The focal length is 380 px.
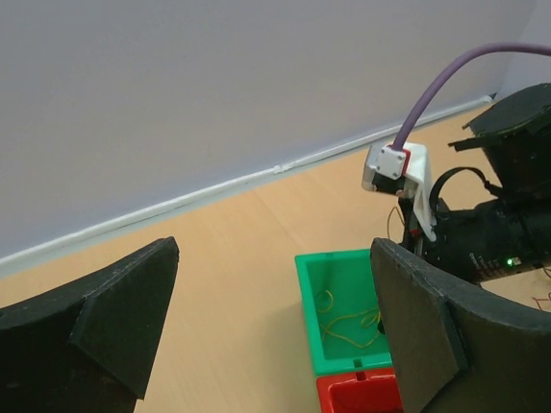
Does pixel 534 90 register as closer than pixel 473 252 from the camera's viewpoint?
Yes

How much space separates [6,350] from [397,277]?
0.099 m

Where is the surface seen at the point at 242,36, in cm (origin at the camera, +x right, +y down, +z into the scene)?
(-4.0, -20.8, 45.8)

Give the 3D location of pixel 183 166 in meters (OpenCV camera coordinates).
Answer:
(-0.129, -0.056, 0.533)

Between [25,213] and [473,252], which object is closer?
[473,252]

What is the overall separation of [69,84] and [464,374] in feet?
1.453

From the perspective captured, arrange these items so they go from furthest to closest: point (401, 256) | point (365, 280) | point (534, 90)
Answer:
1. point (365, 280)
2. point (534, 90)
3. point (401, 256)

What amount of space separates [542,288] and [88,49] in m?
0.572

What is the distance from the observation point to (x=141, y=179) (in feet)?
1.679

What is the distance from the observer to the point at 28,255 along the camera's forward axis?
482mm

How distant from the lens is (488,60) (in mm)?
731

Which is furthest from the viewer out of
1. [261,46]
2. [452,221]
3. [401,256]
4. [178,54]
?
[261,46]

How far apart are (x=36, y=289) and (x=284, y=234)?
0.986ft

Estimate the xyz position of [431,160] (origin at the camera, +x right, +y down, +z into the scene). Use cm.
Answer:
(26.1, -7.7, 62.0)

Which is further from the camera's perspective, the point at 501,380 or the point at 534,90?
the point at 534,90

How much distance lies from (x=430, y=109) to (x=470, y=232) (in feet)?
1.727

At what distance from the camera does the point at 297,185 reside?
57.6 centimetres

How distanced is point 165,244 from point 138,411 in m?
0.277

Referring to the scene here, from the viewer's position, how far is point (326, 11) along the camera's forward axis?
49.2 cm

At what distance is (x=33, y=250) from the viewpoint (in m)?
0.485

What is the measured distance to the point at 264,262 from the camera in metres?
0.466

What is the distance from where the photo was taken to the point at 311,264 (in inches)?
14.51

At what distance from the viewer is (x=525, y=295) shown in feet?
1.398
